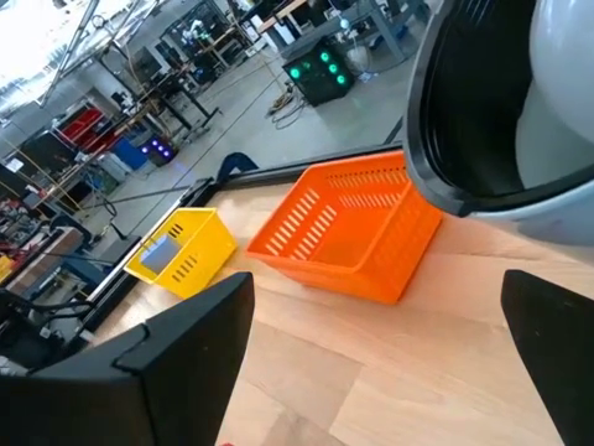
**Would the orange tray at column 344, row 236 remain out ahead of the end effector after it moves 0.32 m forward? Answer in JSON.**
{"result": false}

**Is the orange tray at column 344, row 236 on the gripper's line, within 0.043 m? Answer in JSON.**
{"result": false}

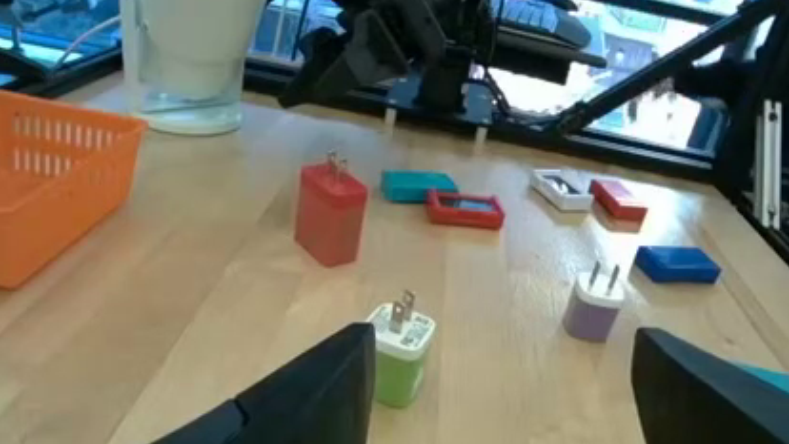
**Would the blue block at column 673, row 265 remain out ahead of the end effector after it moves 0.16 m forward? Answer in JSON.**
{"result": true}

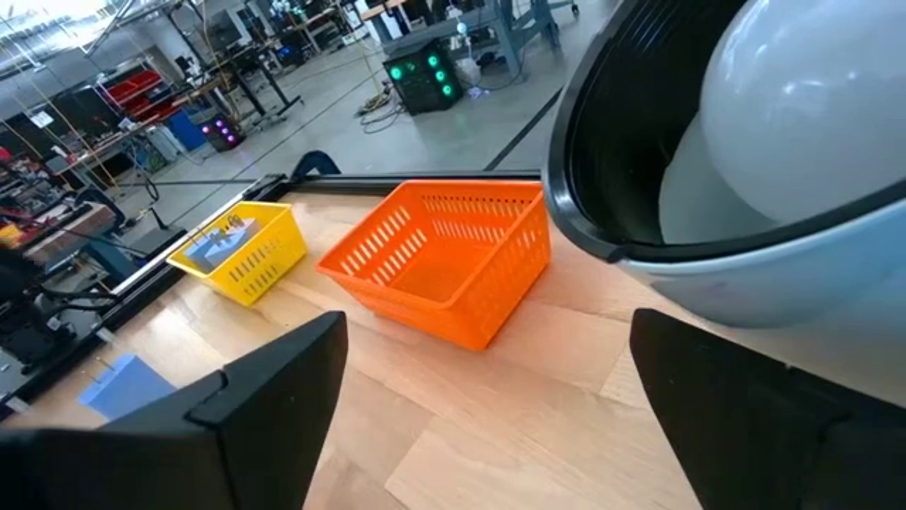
**Would the orange tray at column 442, row 259 remain out ahead of the end effector after it moves 0.1 m forward? Answer in JSON.**
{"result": true}

